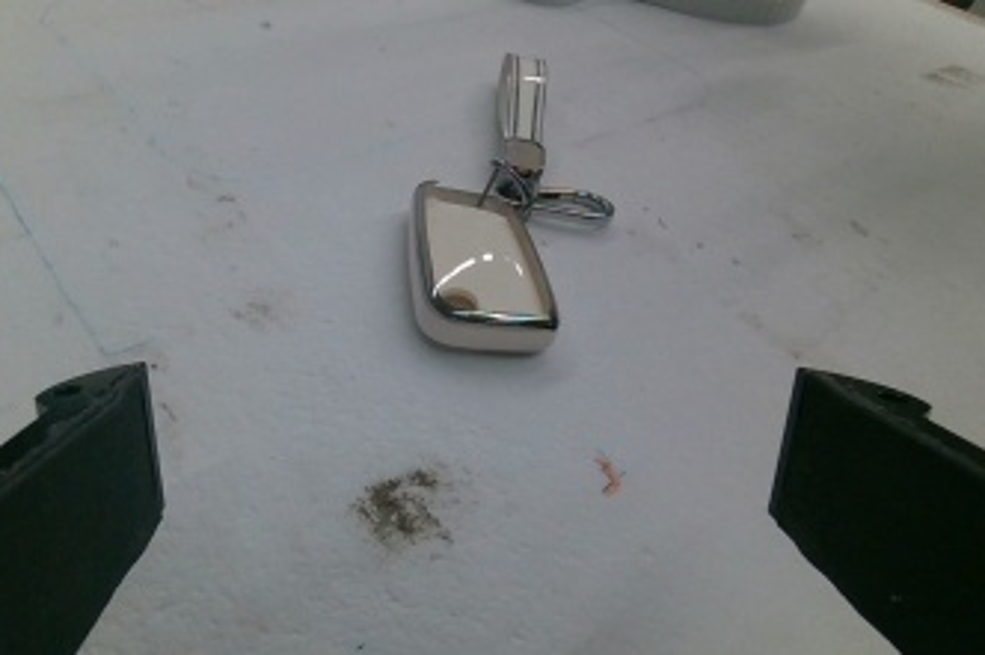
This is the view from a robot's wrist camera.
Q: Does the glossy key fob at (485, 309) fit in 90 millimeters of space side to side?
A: yes
